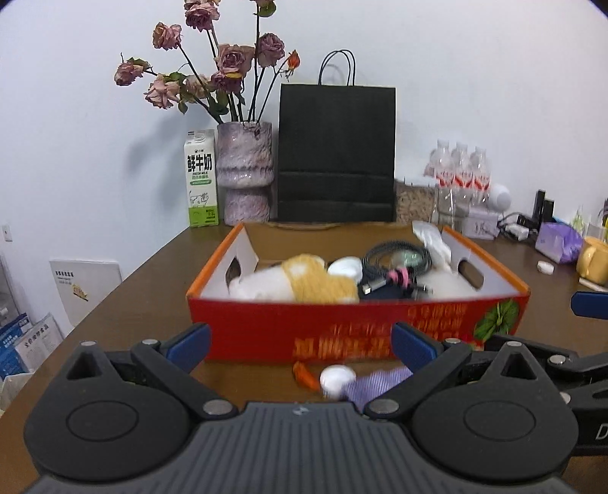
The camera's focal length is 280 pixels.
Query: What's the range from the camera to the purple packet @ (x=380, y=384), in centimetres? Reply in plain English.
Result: From where the picture was taken, the purple packet @ (x=380, y=384) is about 19.8 centimetres away.
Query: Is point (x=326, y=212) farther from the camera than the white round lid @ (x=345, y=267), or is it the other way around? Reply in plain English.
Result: Of point (x=326, y=212) and the white round lid @ (x=345, y=267), the more distant from the viewpoint is point (x=326, y=212).
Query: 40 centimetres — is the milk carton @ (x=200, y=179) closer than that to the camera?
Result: No
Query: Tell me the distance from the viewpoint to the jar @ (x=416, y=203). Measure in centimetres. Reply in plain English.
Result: From the viewpoint of this photo, the jar @ (x=416, y=203) is 60.6 centimetres away.
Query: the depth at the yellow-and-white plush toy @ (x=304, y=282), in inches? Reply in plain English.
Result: Relative to the camera, the yellow-and-white plush toy @ (x=304, y=282) sits at a depth of 11.4 inches.
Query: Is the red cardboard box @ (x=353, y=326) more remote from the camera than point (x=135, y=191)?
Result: No
